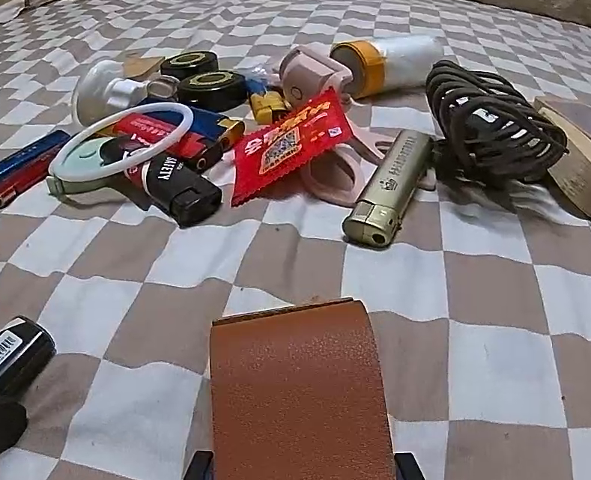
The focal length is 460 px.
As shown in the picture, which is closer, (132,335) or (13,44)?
(132,335)

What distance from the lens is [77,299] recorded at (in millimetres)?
165

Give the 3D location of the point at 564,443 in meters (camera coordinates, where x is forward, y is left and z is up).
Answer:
(0.110, -0.081, -0.056)

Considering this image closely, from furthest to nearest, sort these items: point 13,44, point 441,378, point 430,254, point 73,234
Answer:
1. point 13,44
2. point 73,234
3. point 430,254
4. point 441,378

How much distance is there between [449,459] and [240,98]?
270 millimetres

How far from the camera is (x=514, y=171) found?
20.0 centimetres

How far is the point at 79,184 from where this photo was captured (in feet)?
0.758

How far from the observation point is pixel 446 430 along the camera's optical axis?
117 mm

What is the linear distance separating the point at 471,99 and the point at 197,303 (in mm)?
138

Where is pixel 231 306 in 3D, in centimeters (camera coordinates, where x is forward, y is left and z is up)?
(15.7, 2.2, -2.3)

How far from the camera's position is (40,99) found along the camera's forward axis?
375 millimetres

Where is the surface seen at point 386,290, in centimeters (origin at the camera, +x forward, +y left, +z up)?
(16.1, -3.2, -1.8)

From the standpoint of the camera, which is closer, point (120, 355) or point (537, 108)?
point (120, 355)

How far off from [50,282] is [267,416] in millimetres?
121

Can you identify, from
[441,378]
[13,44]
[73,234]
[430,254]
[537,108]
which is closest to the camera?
[441,378]

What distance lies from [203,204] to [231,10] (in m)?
0.480

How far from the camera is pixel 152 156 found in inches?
8.58

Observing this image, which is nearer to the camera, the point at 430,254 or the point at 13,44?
the point at 430,254

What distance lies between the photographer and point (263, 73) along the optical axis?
1.068 feet

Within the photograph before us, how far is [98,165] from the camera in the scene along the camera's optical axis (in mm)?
236

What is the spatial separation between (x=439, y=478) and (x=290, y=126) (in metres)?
0.179

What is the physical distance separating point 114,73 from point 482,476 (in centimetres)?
30.8

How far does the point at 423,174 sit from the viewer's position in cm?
22.5
